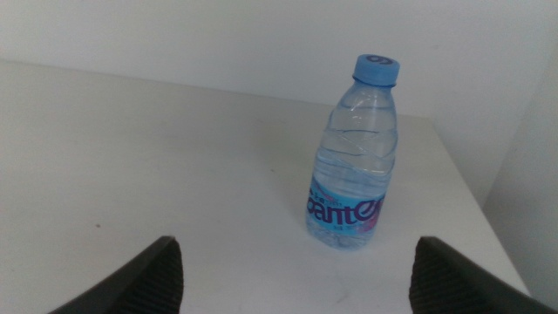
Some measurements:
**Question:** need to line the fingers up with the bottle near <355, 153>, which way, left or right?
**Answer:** Right.

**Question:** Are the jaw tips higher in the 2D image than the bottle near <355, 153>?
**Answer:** No.

